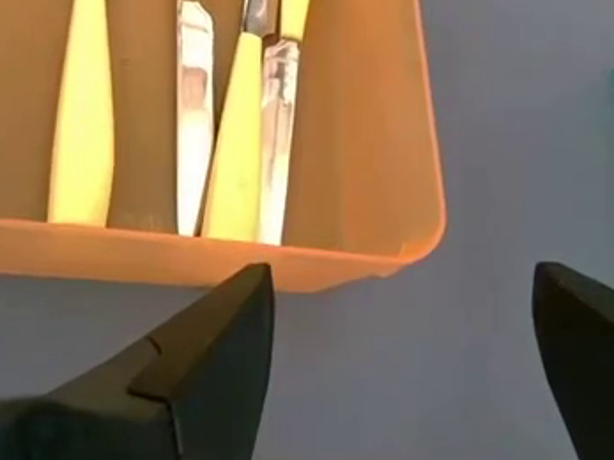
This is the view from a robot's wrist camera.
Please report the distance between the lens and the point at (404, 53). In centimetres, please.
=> Somewhere near 20.8 centimetres.
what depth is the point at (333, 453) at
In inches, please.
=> Approximately 8.2 inches.
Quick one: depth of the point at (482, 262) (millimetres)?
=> Maybe 258 millimetres.
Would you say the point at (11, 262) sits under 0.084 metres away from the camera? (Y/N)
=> N
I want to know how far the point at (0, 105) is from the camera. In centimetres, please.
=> It's about 21.1 centimetres away.
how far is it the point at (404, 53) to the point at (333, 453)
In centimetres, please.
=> 14.7 centimetres or so.
